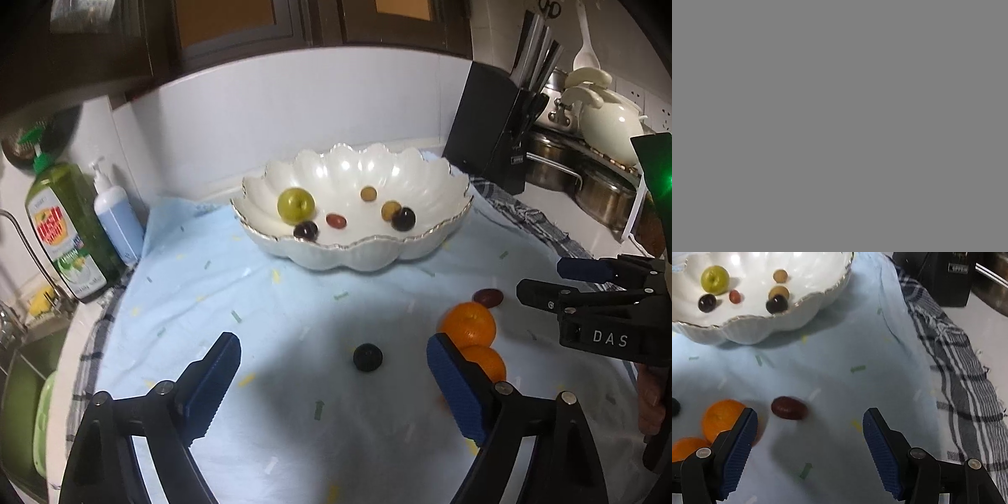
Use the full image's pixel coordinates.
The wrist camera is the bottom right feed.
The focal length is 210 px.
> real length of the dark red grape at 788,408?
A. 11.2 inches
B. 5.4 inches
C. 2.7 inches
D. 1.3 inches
D
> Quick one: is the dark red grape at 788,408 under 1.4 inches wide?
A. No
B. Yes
B
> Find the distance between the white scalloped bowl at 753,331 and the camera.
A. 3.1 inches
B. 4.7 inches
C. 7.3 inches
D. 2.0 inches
C
